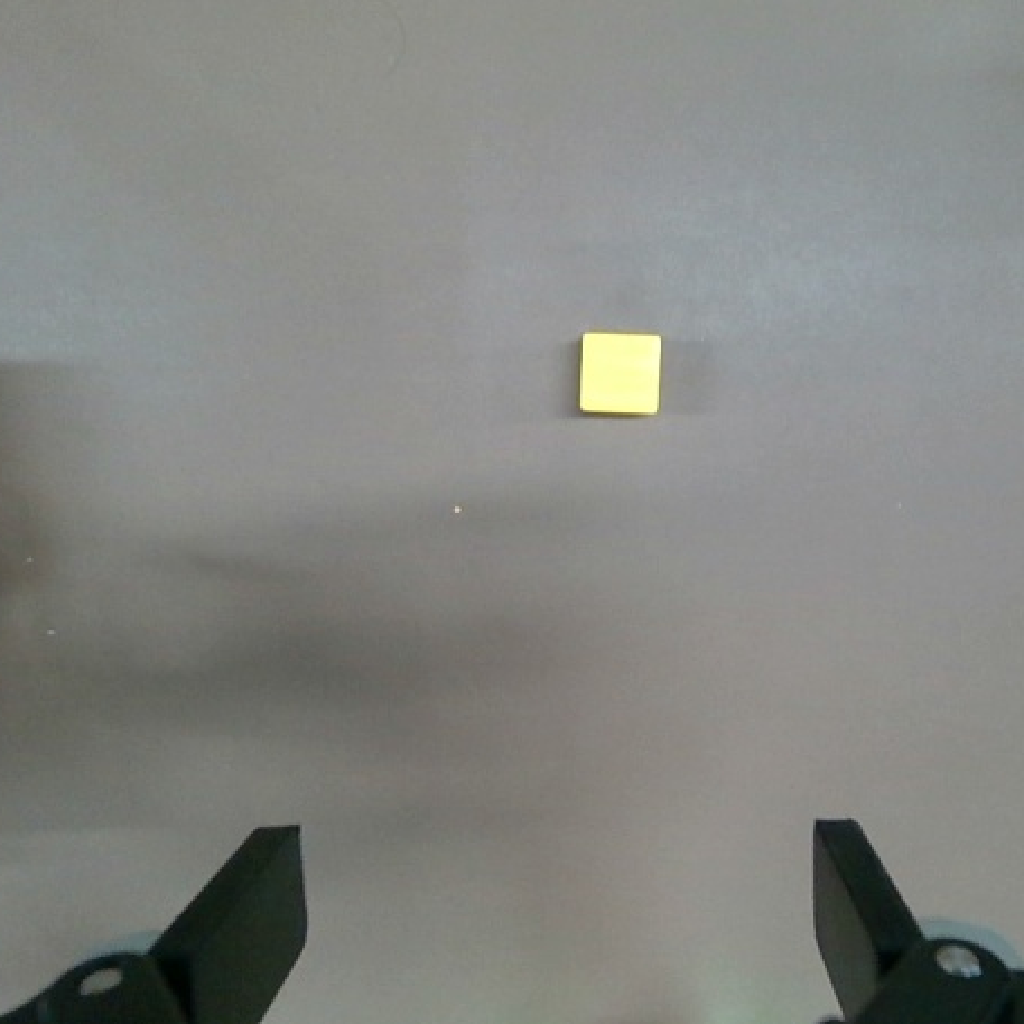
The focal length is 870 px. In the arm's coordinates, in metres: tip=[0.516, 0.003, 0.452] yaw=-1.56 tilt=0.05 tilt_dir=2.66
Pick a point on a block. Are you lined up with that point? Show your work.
Block: pixel (617, 373)
Going straight down, the gripper lands at: (611, 505)
Offset right in the picture ≈ 0.006 m
Offset up in the picture ≈ 0.091 m
Picture right, in the arm's axes = (cos(yaw), sin(yaw)) = (cos(-1.56), sin(-1.56)) = (0.011, -1.000)
Picture up, in the arm's axes = (-sin(yaw), cos(yaw)) = (1.000, 0.011)
Move = offset right * picture right + offset up * picture up = 0.006 * (0.011, -1.000) + 0.091 * (1.000, 0.011) = (0.091, -0.005) m
Target = tip + move = (0.516, 0.003) + (0.091, -0.005) = (0.607, -0.002) m
Distance to move = sqrt(0.091^2 + (-0.005)^2) = 0.091 m
Lined up (within 0.02 m)? 0.091 >= 0.02, so no
